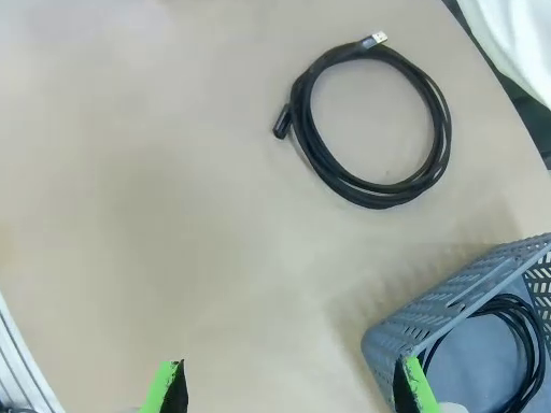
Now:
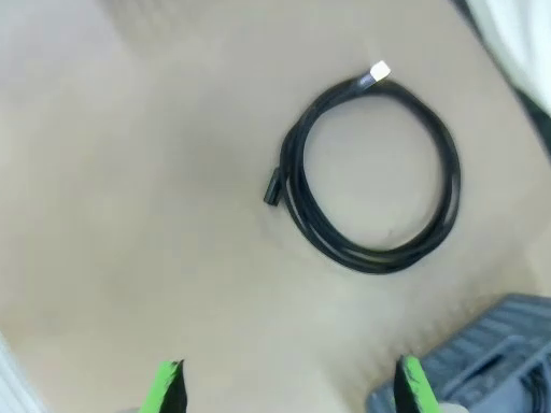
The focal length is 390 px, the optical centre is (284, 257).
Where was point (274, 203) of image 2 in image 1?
[282, 136]
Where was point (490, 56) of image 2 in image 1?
[473, 41]
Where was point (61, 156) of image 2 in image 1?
[84, 84]
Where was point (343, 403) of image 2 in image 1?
[341, 341]
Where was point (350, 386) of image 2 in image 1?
[348, 322]
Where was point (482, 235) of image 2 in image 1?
[470, 186]
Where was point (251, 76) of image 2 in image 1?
[267, 33]
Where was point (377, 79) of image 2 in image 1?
[378, 41]
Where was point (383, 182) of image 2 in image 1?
[381, 129]
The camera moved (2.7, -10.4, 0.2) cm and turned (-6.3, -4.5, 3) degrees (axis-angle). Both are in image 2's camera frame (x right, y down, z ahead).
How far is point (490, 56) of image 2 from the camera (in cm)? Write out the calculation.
Same point in image 1: (473, 41)
Lens distortion: too large to triangulate
Estimated depth ≈ 33.3 cm
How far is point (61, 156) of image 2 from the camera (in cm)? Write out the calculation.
Same point in image 1: (84, 84)
Lens distortion: too large to triangulate
Estimated depth ≈ 32.5 cm
